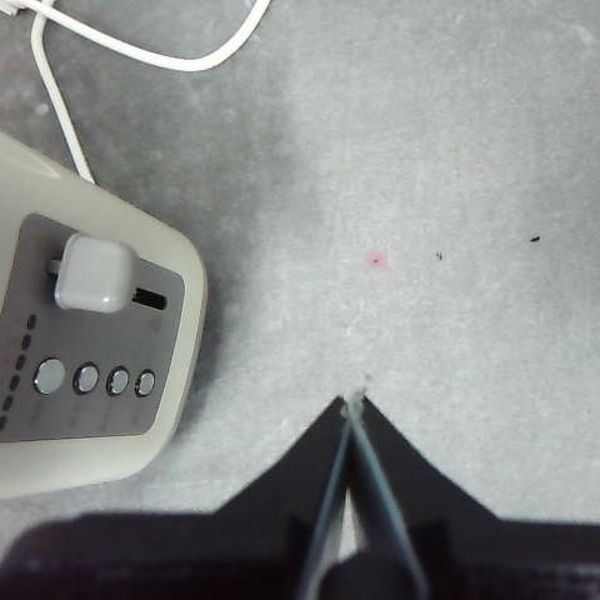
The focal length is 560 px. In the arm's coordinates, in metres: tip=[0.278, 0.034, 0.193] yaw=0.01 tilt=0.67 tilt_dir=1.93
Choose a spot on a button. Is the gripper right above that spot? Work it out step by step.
Button: at (49, 375)
Spot straight below the gripper: (444, 429)
Offset right in the image: about -0.138 m
Offset up in the image: about 0.015 m
Image right, in the arm's axes = (cos(yaw), sin(yaw)) = (cos(0.01), sin(0.01)) = (1.000, 0.010)
Image up, in the arm's axes = (-sin(yaw), cos(yaw)) = (-0.010, 1.000)
Move = offset right * image right + offset up * image up = -0.138 * (1.000, 0.010) + 0.015 * (-0.010, 1.000) = (-0.138, 0.014) m
New position = tip + move = (0.278, 0.034) + (-0.138, 0.014) = (0.140, 0.048) m
Length of the move = sqrt((-0.138)^2 + 0.014^2) = 0.139 m
Lined up (within 0.02 m)? 0.139 >= 0.02, so no
